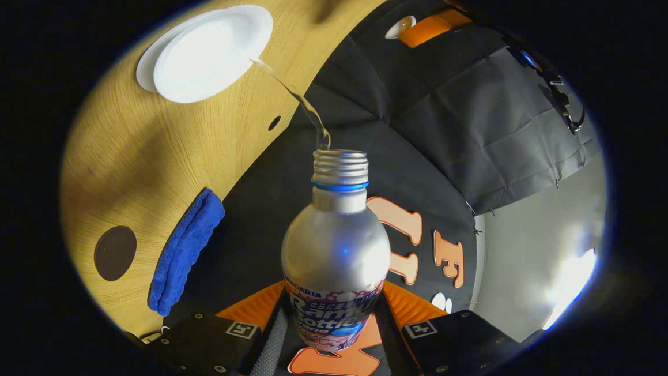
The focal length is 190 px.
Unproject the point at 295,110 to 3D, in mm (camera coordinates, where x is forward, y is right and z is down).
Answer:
(608, -137, -324)

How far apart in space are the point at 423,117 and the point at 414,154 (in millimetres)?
185

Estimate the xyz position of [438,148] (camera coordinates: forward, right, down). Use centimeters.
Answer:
(70.7, 46.6, -20.7)

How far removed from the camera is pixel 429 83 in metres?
0.509

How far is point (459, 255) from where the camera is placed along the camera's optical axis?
0.707 metres

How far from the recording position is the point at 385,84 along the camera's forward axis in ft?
1.977

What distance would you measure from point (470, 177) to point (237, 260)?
1.047m

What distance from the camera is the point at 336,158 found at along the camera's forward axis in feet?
0.270

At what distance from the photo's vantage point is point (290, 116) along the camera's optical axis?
582 mm

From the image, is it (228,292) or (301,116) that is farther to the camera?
(301,116)

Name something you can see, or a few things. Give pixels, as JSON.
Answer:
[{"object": "silver water bottle", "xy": [335, 258]}]

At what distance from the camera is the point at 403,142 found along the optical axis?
0.710 meters

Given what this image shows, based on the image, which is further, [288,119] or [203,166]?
[288,119]

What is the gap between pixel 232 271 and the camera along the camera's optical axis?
0.357 metres

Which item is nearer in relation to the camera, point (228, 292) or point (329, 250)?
point (329, 250)

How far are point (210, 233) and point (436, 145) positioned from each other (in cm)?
88.2

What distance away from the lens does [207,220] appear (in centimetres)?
29.5

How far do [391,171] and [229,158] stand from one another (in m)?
0.539
